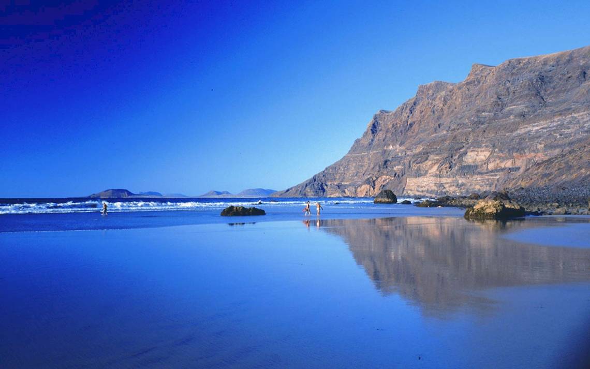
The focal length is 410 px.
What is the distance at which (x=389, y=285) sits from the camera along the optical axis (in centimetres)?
766

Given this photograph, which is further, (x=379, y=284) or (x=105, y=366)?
(x=379, y=284)

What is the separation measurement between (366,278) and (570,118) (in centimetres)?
8461

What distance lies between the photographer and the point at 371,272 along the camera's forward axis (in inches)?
352

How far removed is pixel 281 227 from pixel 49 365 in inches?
705

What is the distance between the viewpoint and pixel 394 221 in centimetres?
2530

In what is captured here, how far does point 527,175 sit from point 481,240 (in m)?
58.8

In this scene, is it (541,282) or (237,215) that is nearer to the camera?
(541,282)

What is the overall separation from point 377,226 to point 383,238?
6080 mm

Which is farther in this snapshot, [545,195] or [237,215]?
[545,195]

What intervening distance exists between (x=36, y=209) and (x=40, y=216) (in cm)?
1726

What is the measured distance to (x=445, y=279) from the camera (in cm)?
802

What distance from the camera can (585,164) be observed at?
49.6 metres

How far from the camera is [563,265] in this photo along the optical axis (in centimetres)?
966

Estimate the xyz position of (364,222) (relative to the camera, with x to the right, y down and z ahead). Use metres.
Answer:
(4.24, 2.30, 25.12)

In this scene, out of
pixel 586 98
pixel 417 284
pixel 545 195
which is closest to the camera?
pixel 417 284

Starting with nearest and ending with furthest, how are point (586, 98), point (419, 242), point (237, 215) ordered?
point (419, 242), point (237, 215), point (586, 98)

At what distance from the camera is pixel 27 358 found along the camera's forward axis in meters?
4.40

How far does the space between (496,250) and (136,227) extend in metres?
18.2

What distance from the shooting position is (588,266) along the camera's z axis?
9.49m

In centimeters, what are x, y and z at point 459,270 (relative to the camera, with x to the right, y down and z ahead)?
(356, 187, 893)

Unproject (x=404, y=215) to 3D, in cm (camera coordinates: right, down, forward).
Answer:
(896, 250, 3375)

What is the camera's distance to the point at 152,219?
102 ft
